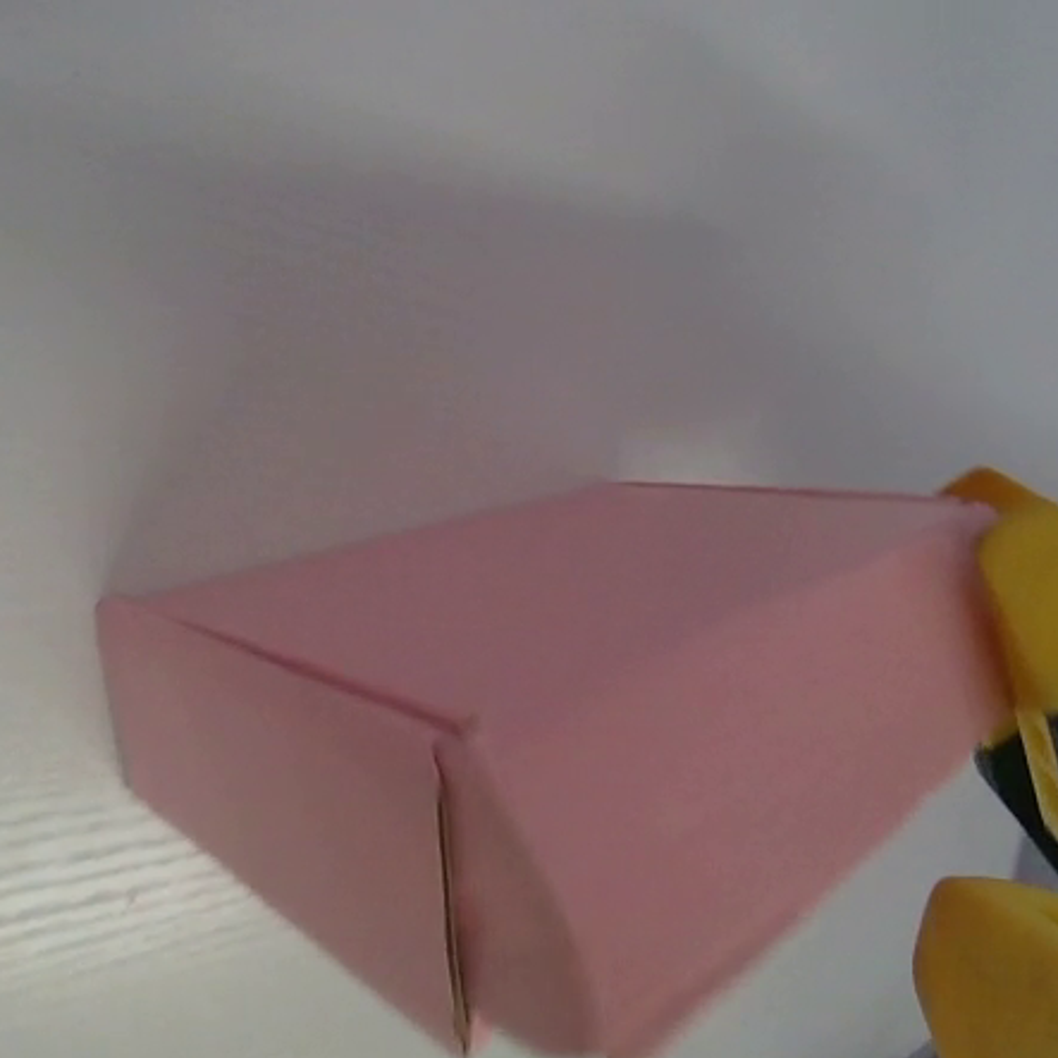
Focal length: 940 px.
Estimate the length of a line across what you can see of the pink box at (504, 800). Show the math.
Actual span ≈ 13.9 cm
Opposite edges: (229, 864), (999, 687)
Span in pixels = √((999 − 229)² + (864 − 687)²) = 790 px
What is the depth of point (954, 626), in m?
0.16
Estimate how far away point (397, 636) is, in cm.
13.6
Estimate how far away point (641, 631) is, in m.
0.13
